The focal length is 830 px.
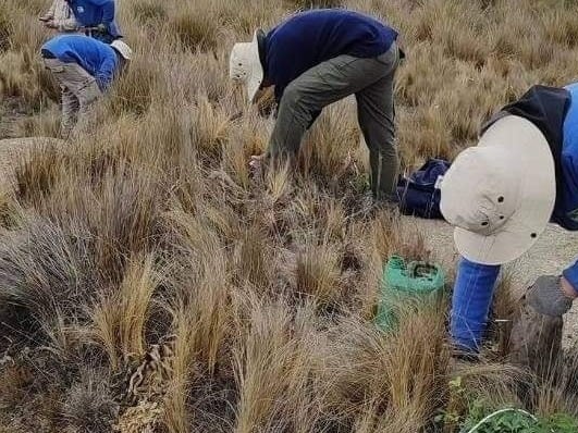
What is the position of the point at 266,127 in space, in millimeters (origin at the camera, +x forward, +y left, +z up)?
(5352, 148, 575)

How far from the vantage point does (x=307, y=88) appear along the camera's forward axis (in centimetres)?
439

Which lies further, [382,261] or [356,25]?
[356,25]

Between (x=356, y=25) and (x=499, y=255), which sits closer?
(x=499, y=255)

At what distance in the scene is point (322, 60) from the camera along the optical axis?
4.52 metres

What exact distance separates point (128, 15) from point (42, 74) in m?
1.90

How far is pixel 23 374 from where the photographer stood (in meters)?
2.99

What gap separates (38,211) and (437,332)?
195 cm

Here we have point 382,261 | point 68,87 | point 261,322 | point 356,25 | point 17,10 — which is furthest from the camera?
point 17,10

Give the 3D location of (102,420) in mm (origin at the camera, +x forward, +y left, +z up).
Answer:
(2768, 621, -681)

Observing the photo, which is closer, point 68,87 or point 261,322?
point 261,322

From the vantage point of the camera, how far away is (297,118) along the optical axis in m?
4.48

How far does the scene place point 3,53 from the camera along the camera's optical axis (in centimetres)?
805

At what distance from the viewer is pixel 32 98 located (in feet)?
24.1

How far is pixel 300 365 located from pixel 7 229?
1730 millimetres

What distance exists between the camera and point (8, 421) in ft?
9.28

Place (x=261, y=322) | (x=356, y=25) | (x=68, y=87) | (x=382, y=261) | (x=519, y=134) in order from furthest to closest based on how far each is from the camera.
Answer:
(x=68, y=87) → (x=356, y=25) → (x=382, y=261) → (x=261, y=322) → (x=519, y=134)

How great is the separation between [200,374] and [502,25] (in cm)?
780

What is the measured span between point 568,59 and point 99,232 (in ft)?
21.3

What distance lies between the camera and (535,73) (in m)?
8.08

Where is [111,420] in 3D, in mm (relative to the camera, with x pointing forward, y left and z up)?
(2769, 592, -681)

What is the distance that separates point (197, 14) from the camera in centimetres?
892

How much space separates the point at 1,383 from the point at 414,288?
1.54m
